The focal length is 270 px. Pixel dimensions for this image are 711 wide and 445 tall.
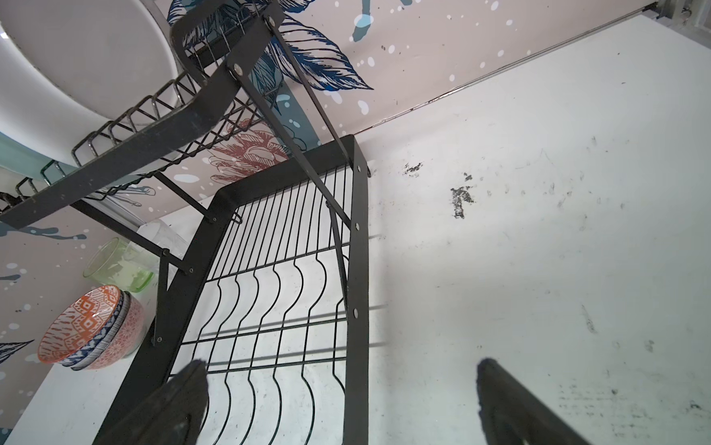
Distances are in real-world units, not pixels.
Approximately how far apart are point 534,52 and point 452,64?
12.7 cm

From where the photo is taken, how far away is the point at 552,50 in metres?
0.429

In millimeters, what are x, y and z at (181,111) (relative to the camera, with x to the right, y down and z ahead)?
(-98, -58, 146)

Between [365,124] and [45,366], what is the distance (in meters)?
0.848

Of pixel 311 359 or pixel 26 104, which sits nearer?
pixel 26 104

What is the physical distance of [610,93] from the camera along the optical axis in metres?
0.335

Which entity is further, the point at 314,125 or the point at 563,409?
the point at 314,125

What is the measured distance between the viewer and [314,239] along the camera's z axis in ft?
1.279

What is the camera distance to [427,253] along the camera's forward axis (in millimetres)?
314

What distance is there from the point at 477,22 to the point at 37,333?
40.98 inches

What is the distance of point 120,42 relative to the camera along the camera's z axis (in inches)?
9.95

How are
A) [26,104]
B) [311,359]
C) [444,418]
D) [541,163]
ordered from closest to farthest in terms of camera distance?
[26,104], [444,418], [311,359], [541,163]

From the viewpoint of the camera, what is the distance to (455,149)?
0.389m

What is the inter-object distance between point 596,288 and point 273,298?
0.333 m

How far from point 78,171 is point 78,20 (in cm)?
15.3

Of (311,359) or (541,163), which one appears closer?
(311,359)

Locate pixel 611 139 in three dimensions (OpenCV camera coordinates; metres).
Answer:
(0.272, -0.083, 0.302)

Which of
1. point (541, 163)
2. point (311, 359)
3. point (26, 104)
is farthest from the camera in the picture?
point (541, 163)

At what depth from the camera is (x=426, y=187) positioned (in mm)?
374

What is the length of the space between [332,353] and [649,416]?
236mm

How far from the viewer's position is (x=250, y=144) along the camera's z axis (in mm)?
595

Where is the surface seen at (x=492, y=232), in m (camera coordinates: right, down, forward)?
(0.144, 0.010, 0.296)

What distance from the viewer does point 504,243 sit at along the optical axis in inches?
11.16
